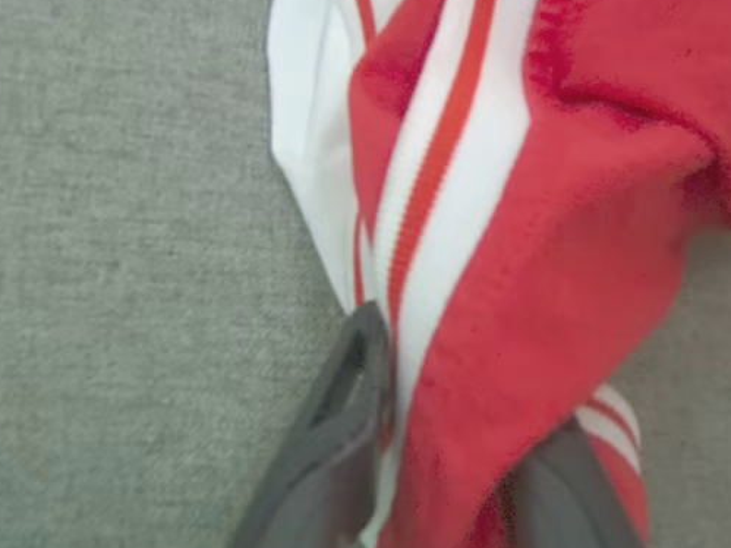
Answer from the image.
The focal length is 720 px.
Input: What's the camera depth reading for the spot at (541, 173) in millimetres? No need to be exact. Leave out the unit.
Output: 94
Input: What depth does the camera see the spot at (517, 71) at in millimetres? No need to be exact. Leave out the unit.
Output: 106
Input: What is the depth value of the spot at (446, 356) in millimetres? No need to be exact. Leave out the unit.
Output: 84
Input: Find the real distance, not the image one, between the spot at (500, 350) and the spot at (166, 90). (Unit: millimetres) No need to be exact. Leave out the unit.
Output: 92
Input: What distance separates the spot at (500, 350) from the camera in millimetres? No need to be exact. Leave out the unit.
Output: 84
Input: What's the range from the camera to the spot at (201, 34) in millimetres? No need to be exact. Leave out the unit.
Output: 150
